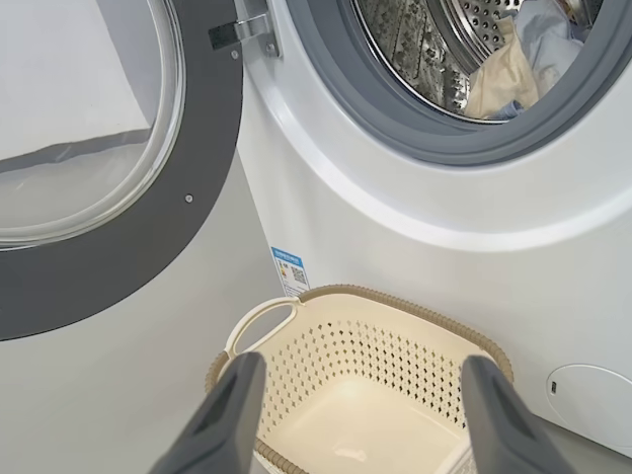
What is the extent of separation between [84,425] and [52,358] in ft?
0.626

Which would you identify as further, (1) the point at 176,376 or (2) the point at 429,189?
(1) the point at 176,376

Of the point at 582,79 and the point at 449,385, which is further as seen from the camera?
the point at 449,385

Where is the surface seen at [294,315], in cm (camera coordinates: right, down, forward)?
(-2.5, 9.0, 56.9)

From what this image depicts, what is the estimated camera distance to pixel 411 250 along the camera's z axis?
49.6 centimetres

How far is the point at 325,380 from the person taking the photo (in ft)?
2.000

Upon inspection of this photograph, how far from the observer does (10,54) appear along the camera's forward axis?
1.291ft

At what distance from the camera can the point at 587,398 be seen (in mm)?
424

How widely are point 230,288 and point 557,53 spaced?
1.939 feet

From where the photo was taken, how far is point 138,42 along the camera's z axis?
44.0cm

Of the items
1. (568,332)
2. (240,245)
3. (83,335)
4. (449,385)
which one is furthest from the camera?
(240,245)

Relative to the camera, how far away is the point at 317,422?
1.884 feet

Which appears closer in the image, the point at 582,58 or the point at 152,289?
the point at 582,58

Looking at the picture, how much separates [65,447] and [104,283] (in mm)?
271

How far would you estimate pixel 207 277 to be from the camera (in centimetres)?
89.0

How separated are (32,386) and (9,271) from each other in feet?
1.230

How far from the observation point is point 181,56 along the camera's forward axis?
46.0 centimetres

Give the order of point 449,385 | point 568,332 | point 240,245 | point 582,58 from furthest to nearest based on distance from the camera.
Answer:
point 240,245 → point 449,385 → point 568,332 → point 582,58

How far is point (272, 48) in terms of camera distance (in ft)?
1.674

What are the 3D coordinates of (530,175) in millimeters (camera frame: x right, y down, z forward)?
(167, -48, 385)

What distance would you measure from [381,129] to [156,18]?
0.697ft

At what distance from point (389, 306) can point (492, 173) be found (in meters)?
0.193

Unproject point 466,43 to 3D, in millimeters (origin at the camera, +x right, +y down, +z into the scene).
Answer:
(174, -223, 588)
